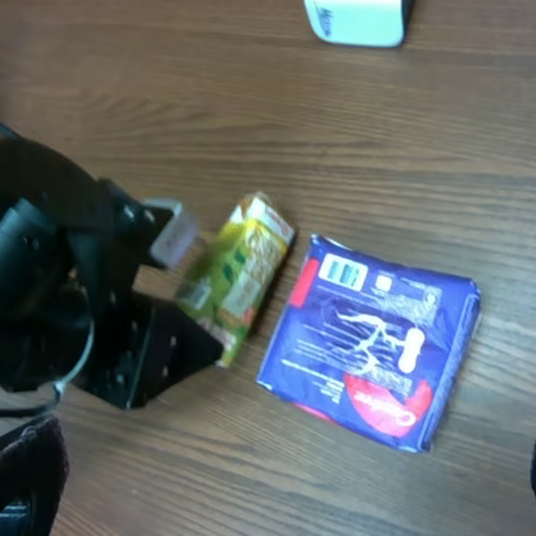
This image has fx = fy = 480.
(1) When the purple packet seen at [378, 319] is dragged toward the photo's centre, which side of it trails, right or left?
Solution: right
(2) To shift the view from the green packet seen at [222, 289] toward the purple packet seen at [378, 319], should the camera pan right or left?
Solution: right
